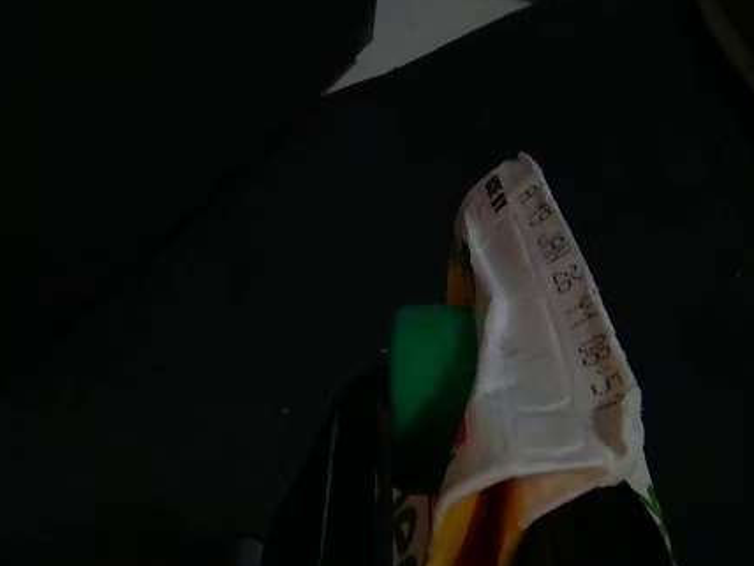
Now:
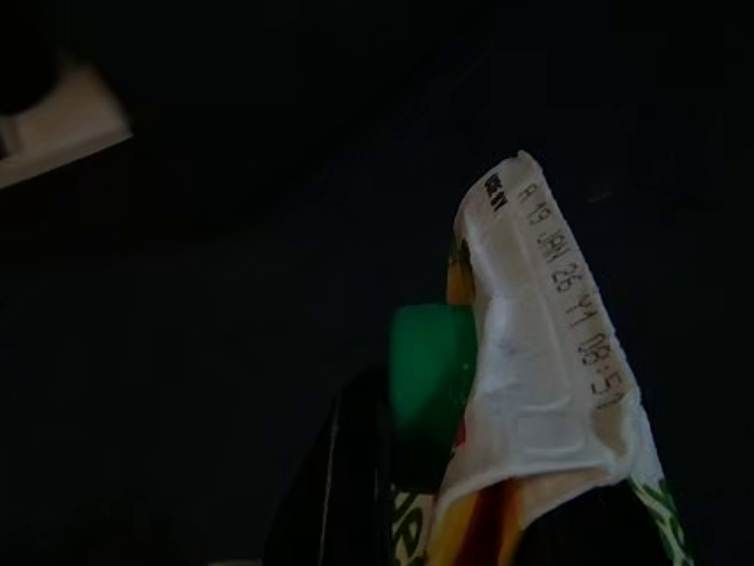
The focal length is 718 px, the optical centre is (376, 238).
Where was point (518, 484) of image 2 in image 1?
on the gripper
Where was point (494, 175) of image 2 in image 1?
on the gripper
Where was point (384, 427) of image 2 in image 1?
on the gripper
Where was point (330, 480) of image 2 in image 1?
on the gripper
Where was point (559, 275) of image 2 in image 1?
on the gripper
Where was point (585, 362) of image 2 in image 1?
on the gripper
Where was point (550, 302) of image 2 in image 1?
on the gripper
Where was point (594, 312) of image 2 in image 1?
on the gripper
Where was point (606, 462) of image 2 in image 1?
on the gripper
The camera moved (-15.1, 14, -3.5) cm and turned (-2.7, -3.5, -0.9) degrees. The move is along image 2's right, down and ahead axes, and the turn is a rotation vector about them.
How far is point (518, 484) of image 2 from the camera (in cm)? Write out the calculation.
Same point in image 1: it moves with the camera, so can't triangulate
Estimated depth ≈ 7.3 cm
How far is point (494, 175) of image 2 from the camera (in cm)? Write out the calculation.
Same point in image 1: it moves with the camera, so can't triangulate
Estimated depth ≈ 11.8 cm
